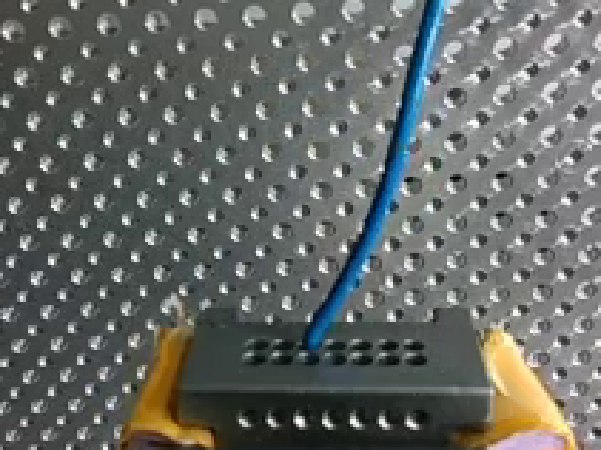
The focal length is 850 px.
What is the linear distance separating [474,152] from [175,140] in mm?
131

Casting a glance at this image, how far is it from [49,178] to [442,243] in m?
0.18

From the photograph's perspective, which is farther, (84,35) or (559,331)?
(559,331)

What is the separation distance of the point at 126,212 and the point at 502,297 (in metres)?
0.18

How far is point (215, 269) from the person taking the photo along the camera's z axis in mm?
409

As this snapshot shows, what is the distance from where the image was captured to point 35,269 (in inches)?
16.37

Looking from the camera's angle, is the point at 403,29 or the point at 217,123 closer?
the point at 403,29

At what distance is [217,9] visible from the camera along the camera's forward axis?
0.35 meters

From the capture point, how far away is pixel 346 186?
1.258 ft

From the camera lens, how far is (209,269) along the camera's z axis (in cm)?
41.3

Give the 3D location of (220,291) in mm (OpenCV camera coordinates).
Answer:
(-39, 33, 416)

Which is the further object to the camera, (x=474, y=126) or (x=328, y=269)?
(x=328, y=269)

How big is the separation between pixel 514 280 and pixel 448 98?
0.318 ft

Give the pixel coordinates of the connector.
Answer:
[337,374]

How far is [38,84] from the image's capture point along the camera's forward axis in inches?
14.51

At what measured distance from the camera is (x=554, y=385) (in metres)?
0.43

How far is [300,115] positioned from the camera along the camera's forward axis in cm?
36.8

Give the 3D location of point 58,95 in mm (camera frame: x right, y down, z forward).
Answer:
(-104, -56, 375)
